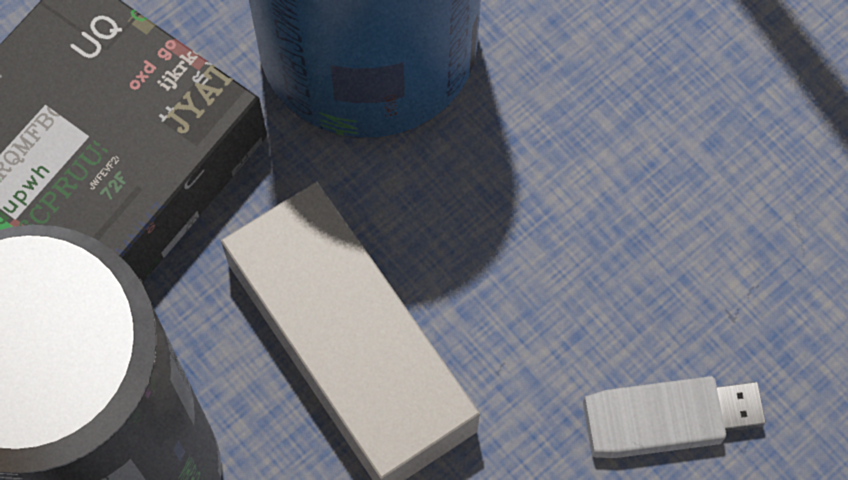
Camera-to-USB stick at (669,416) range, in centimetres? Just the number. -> 47.1
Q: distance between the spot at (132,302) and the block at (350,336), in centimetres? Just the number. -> 12.1
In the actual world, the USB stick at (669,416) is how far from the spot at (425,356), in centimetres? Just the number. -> 7.0
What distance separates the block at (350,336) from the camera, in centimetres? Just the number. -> 46.4
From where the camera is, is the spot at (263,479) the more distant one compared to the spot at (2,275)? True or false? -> True
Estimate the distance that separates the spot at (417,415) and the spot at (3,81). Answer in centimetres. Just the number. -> 15.1
